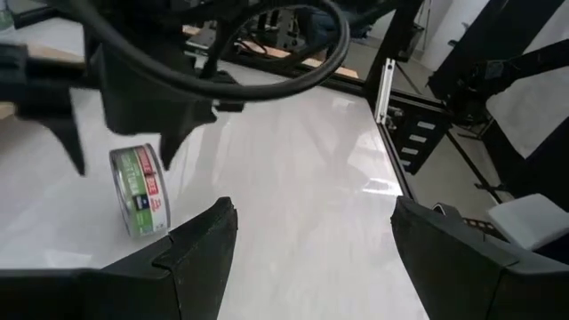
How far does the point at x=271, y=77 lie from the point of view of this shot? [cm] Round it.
Roughly 67 cm.

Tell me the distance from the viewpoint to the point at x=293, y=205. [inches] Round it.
Around 15 in.

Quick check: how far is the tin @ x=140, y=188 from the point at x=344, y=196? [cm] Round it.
roughly 28 cm

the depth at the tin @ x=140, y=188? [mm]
Maybe 235 mm.

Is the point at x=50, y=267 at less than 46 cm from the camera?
Yes

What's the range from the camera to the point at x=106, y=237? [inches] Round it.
About 11 in from the camera.

